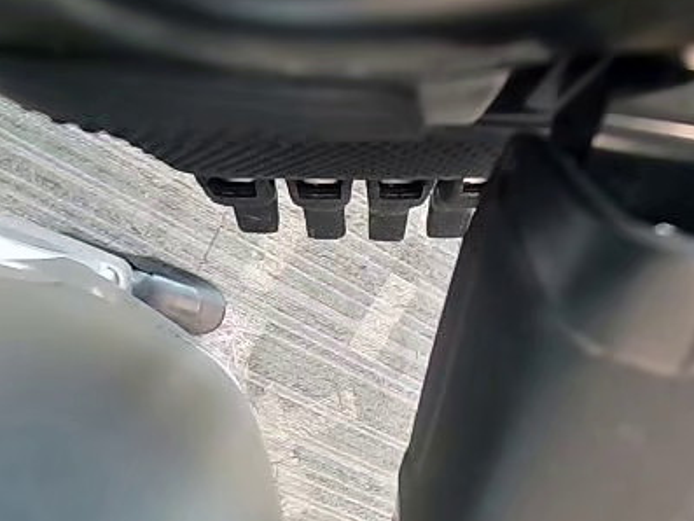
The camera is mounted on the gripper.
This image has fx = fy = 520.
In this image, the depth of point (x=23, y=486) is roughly 4.1 in.
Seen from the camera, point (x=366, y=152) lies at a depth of 2.6 in.
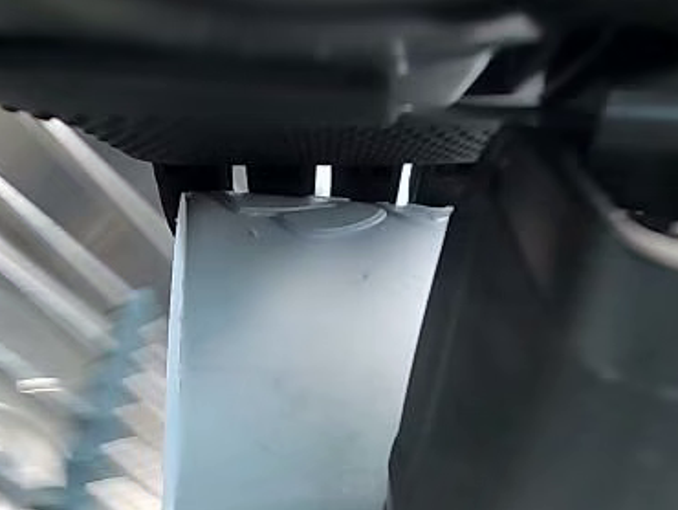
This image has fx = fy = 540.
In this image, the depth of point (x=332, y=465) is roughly 3.7 in.
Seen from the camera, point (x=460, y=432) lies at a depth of 2.4 in.
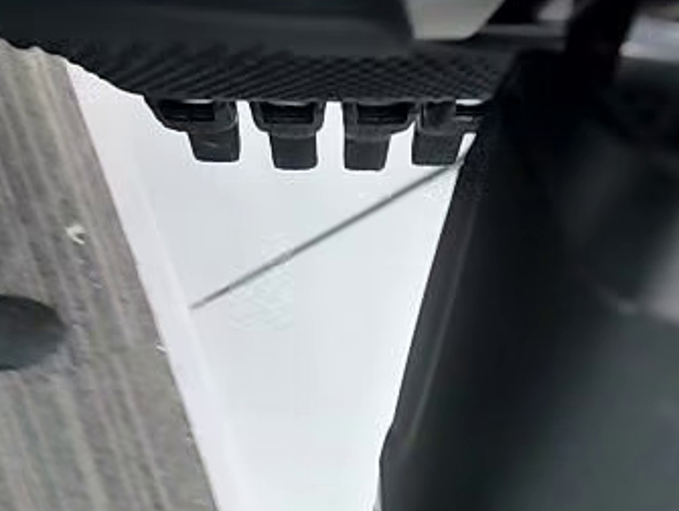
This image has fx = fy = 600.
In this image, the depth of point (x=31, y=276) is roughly 23.0 in.
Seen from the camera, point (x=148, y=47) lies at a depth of 2.4 in.
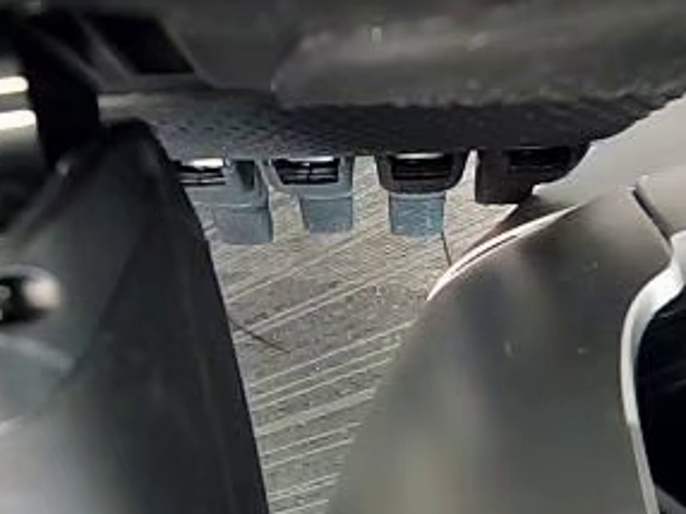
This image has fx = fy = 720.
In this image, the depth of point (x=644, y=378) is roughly 3.7 in.
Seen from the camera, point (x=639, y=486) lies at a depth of 2.3 in.
